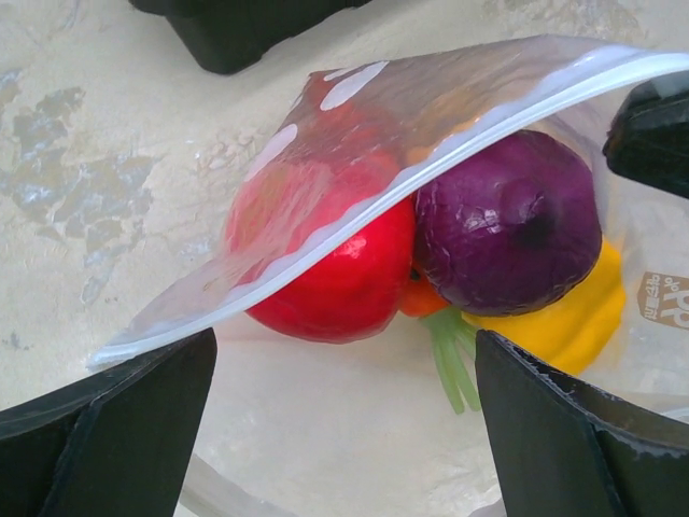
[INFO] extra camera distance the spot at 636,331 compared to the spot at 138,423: 20.8 centimeters
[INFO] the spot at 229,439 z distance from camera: 31.0 centimeters
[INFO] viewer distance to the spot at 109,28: 38.1 centimeters
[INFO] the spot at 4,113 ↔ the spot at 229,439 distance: 30.5 centimeters
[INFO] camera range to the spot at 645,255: 31.4 centimeters
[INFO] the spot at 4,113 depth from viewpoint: 37.1 centimeters
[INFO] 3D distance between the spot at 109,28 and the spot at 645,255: 44.6 centimeters
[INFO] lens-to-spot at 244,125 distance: 35.6 centimeters
